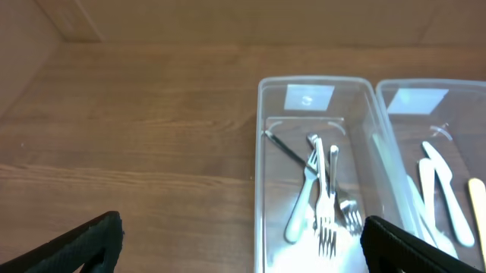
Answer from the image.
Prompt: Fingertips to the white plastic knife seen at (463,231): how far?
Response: 425 mm

